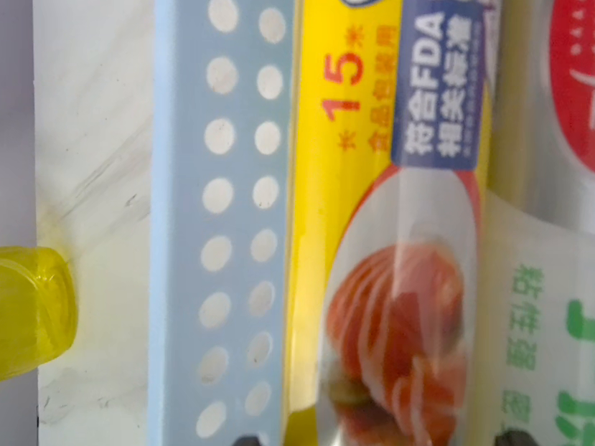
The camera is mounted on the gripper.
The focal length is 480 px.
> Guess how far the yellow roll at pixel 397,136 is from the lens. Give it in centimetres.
7.8 cm
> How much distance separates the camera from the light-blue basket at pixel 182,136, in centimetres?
12.8 cm
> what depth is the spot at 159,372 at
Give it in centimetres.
13.5 cm
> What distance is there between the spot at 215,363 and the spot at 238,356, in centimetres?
0.7 cm
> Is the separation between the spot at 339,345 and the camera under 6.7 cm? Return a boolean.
false
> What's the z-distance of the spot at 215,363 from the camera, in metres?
0.143 m
